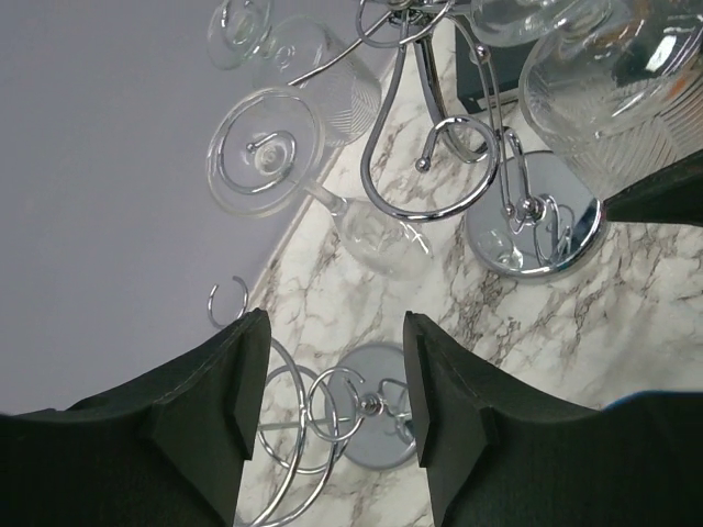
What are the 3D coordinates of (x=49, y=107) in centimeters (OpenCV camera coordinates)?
(-28.9, -15.3, 40.3)

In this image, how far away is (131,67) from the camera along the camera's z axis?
0.43 metres

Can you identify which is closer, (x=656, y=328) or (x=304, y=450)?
(x=656, y=328)

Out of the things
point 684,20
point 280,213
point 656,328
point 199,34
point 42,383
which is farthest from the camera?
point 280,213

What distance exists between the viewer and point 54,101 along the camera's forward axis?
1.320 ft

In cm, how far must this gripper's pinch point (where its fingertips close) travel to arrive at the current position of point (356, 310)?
42.0

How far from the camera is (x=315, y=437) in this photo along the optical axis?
0.55 meters

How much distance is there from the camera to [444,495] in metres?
0.09

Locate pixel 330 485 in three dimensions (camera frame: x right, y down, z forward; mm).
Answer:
(-31, 267, 527)

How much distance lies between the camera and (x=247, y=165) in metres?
0.24

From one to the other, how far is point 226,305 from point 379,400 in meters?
0.31

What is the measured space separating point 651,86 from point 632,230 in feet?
1.09

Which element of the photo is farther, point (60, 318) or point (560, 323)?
point (60, 318)

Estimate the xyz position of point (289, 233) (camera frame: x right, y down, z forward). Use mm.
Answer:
(-102, -55, 670)

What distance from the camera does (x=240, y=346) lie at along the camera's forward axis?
0.12 metres

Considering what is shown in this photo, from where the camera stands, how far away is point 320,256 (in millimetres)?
624

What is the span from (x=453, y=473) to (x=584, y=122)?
13.3 centimetres

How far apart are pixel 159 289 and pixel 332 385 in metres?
0.27

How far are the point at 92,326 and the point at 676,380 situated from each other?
635 millimetres

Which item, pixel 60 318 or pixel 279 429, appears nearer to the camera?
pixel 60 318

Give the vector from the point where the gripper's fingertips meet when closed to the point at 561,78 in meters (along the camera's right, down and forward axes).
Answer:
(0.081, -0.087, 0.004)

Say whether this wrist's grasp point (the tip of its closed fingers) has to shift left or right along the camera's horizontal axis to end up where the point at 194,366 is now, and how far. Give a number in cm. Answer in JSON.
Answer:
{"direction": "left", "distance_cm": 2.9}

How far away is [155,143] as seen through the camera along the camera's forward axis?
48.6 centimetres

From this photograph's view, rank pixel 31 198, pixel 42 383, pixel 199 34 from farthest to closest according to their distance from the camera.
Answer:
pixel 42 383 > pixel 199 34 > pixel 31 198

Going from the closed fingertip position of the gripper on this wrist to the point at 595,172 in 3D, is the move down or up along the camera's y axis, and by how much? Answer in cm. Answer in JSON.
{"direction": "up", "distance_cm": 5.7}

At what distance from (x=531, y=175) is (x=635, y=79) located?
344 mm

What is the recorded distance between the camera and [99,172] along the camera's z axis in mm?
460
